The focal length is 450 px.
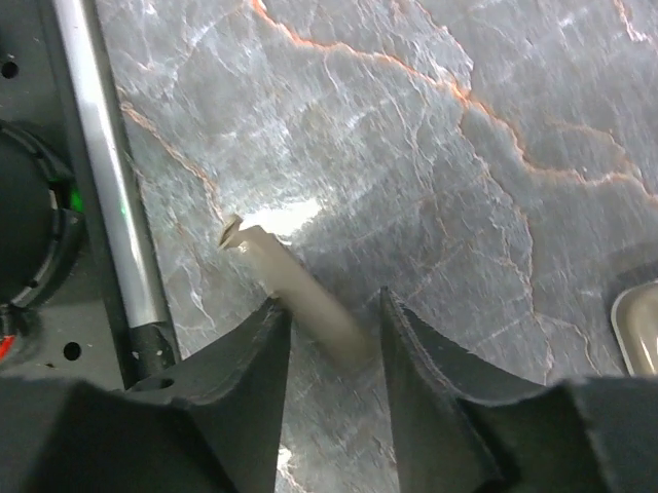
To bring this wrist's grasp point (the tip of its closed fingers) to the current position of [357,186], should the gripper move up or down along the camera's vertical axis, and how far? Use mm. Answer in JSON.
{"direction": "up", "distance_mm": 39}

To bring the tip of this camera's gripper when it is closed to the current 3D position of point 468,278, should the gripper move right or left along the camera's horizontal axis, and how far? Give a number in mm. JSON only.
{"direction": "right", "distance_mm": 46}

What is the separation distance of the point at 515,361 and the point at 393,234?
0.060 metres

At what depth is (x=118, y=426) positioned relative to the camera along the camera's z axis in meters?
0.041

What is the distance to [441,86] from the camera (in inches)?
6.21

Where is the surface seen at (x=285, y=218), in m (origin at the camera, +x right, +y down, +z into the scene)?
(-0.015, -0.010, 0.158)

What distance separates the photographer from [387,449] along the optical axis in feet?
0.496

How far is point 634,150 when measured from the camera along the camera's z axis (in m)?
0.153

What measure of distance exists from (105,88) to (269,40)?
0.204 ft

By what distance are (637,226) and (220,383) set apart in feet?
0.494

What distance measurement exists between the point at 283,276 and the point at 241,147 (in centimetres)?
4.9

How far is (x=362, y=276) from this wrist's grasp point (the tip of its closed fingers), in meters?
0.013

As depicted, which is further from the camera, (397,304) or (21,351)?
(21,351)

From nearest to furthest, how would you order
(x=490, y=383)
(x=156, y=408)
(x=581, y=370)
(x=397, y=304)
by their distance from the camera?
(x=156, y=408), (x=490, y=383), (x=397, y=304), (x=581, y=370)

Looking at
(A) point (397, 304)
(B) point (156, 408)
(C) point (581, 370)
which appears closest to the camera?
(B) point (156, 408)

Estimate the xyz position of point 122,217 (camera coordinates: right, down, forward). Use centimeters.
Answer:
(-7.3, -1.0, 15.8)

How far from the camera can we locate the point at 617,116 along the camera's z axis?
154 millimetres

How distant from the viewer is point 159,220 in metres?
0.160

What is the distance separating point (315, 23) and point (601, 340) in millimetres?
151

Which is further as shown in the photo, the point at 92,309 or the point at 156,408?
the point at 92,309

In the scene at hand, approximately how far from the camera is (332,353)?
153mm

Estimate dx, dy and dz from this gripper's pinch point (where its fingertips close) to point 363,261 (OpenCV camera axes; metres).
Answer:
(0.010, -0.012, 0.006)

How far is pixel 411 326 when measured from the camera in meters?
0.106

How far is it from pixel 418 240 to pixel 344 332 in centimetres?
4.1

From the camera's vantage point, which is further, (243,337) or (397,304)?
(397,304)

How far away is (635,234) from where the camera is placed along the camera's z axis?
0.151 meters

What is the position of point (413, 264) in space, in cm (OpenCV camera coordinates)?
(3.0, 0.6, 15.4)
